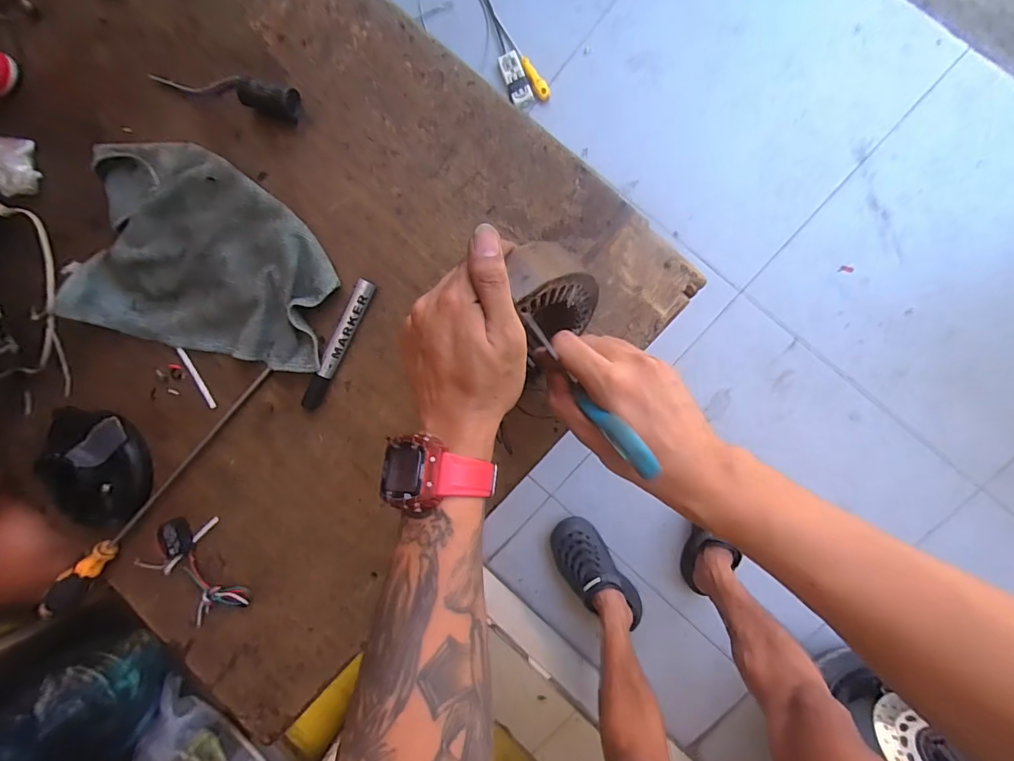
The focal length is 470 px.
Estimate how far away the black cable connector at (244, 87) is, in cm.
44.2
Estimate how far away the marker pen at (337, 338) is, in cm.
44.3
